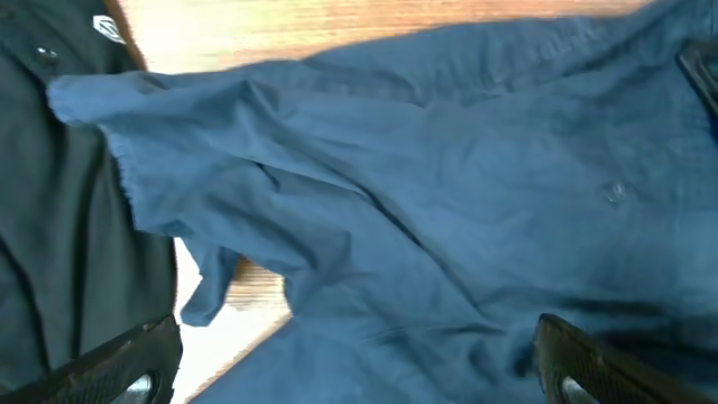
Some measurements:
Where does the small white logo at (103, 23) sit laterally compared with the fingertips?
188 mm to the left.
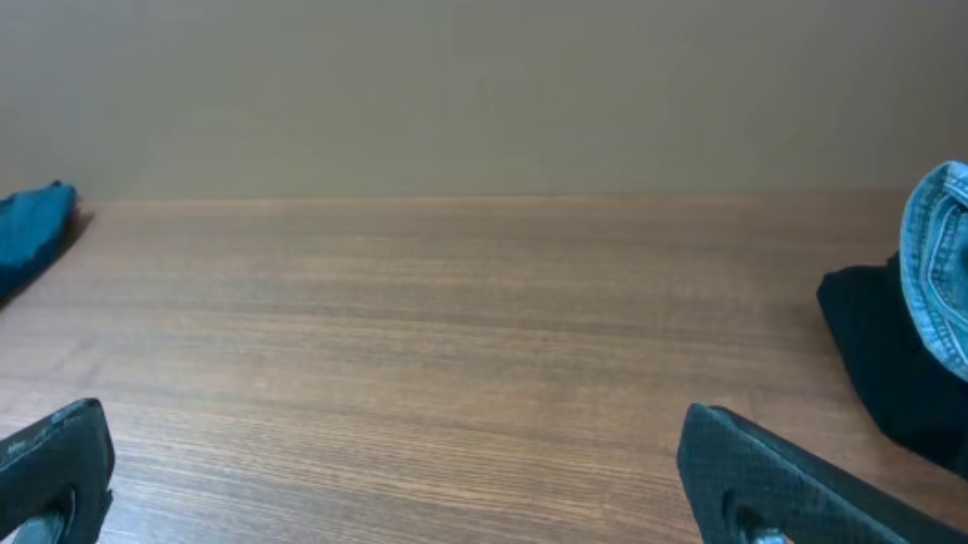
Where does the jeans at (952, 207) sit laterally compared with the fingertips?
259 mm to the right.
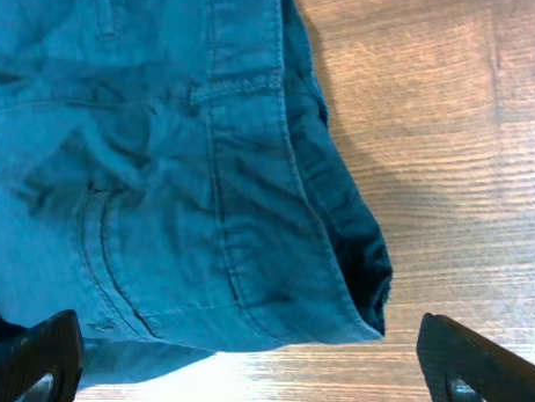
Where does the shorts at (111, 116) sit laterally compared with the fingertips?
89 mm to the left.
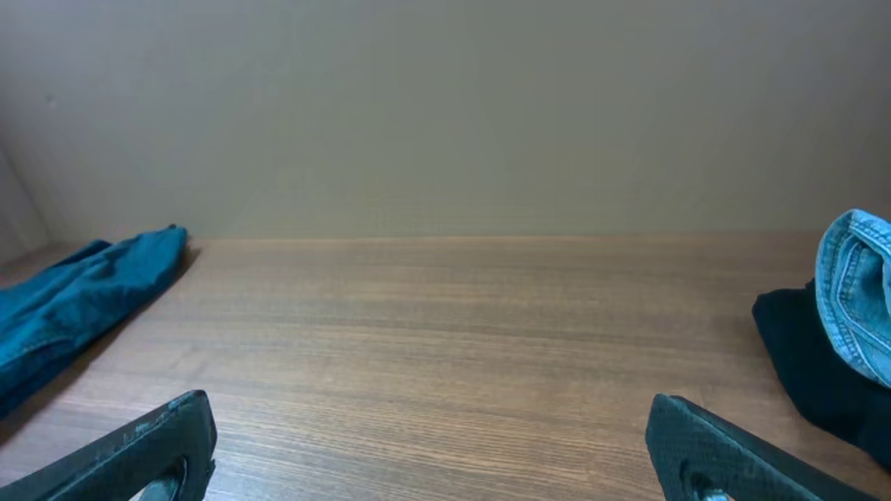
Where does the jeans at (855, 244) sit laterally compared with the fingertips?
261 mm to the right.
